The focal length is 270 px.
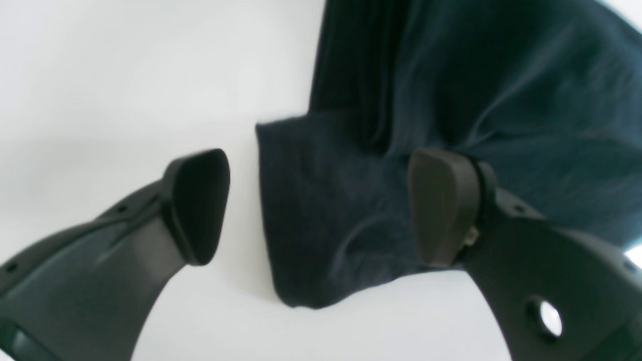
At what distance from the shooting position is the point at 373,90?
0.131m

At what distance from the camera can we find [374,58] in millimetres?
139

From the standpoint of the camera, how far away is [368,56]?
139mm

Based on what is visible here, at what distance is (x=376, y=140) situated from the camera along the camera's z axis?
0.428 feet

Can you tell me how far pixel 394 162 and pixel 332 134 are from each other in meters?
0.034

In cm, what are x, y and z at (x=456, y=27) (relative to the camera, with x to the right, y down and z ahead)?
(7.0, -8.4, 14.5)

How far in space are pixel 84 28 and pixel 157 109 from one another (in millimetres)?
42

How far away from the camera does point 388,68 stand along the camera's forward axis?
0.449ft

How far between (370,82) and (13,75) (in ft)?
0.508

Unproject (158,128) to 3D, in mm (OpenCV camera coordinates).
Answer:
(-78, -26, 127)

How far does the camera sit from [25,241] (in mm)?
121

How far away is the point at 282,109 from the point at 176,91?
0.162ft

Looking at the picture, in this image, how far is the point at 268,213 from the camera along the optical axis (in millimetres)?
140

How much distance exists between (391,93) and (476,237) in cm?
8.2

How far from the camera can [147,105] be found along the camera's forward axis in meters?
0.124

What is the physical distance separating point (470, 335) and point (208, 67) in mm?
229

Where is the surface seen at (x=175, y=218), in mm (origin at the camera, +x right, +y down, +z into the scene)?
(-41, 10, 74)

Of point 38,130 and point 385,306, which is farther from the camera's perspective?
point 385,306

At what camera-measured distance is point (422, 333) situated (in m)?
0.177

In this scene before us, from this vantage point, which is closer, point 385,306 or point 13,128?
point 13,128
